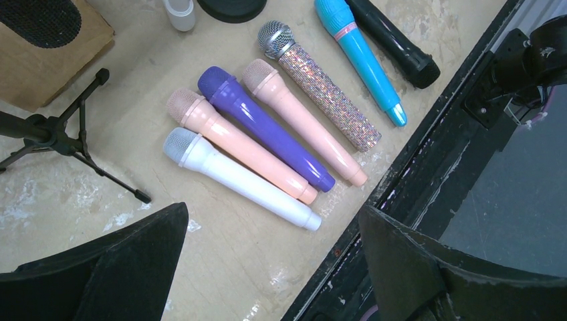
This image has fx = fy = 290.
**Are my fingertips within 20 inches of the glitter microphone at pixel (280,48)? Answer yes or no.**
Yes

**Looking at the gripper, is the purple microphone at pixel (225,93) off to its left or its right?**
left

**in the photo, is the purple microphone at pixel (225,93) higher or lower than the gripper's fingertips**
Higher

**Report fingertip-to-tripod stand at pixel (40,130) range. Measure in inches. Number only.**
10.5

